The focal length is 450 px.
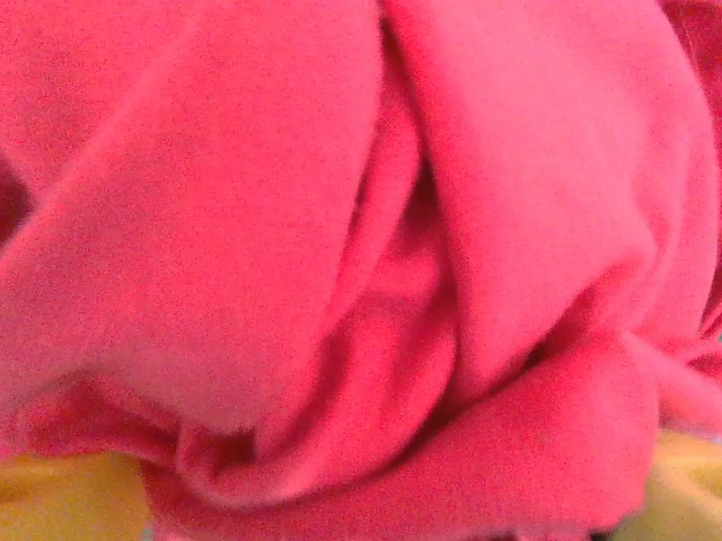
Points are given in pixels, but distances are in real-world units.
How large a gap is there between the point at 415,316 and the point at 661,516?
49 mm

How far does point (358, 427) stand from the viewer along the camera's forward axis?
0.215 feet

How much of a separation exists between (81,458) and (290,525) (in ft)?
0.125

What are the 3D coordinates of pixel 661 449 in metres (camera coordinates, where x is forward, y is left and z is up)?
(0.072, -0.050, -0.029)

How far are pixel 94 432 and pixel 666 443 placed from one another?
0.316 feet

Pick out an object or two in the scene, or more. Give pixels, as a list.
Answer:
- bright red t-shirt [282, 225]

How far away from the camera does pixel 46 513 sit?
6.3 cm

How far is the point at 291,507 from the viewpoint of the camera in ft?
0.210

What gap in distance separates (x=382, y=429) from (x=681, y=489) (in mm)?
43

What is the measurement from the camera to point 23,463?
2.86 inches

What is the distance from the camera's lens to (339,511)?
0.203 ft

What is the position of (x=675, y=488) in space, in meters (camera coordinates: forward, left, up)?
(0.064, -0.047, -0.032)

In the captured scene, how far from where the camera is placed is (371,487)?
0.208 feet

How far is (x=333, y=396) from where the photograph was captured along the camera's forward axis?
0.063 meters

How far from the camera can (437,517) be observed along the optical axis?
6.0cm
